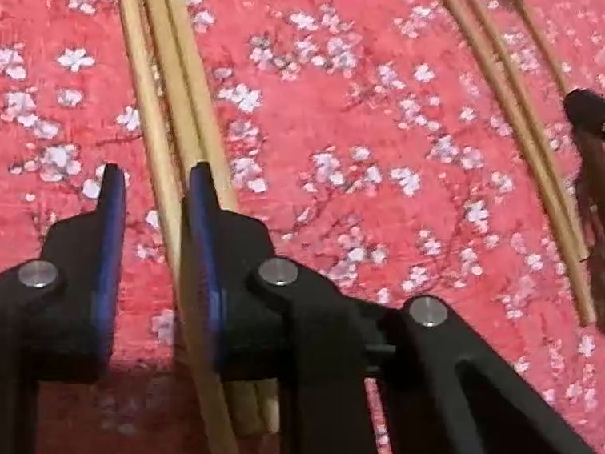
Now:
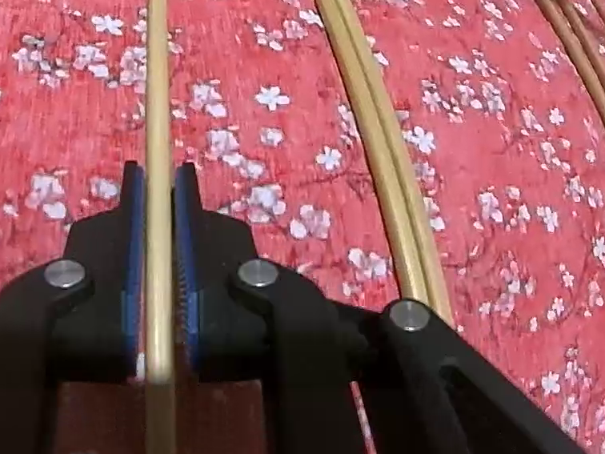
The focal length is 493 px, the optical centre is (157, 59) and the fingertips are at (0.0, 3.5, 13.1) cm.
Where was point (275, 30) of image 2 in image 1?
out of view
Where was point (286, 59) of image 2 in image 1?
[96, 21]
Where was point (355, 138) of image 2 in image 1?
[161, 97]
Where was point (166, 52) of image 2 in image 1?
out of view
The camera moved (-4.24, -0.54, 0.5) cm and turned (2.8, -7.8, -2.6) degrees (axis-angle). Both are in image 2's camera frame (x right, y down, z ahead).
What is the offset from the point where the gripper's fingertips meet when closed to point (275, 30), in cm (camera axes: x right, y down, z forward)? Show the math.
Match in image 1: out of view, so can't triangulate
Depth ≈ 17.8 cm
Right of the camera = (x - centre x) · depth / focal length = (275 - 157) · 17.8 / 493 = 4.3 cm
Down from the camera = (y - centre y) · depth / focal length = (30 - 59) · 17.8 / 493 = -1.0 cm
From the fingertips = (right, down, depth) - fingertips = (4.3, -1.0, 17.8) - (0.0, 3.5, 13.1) = (4.3, -4.5, 4.7) cm
Would closing now pinch that exact spot? no
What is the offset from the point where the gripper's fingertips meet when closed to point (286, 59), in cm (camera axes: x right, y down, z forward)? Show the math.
Match in image 1: (96, 21)
Lens distortion: small
With the camera's turn undone = (96, 21) rotated by (-2.8, 7.8, 2.6) degrees = (165, 44)
Parallax in x = 165 - 286 = -121 px
Pixels from centre = 165 - 157 = 8 px
Depth = (focal length · move right - pixels from centre · move ahead) / parallax = (493 · (-4.24) - 8 · 0.5) / (-121) = (-2090.32 - 4) / (-121) = -2094.32 / (-121) = 17.3 cm
Right of the camera = (x - centre x) · depth / focal length = (286 - 157) · 17.3 / 493 = 4.5 cm
Down from the camera = (y - centre y) · depth / focal length = (59 - 59) · 17.3 / 493 = 0.0 cm
From the fingertips = (right, down, depth) - fingertips = (4.5, 0.0, 17.3) - (0.0, 3.5, 13.1) = (4.5, -3.5, 4.2) cm
Would closing now pinch that exact spot? no
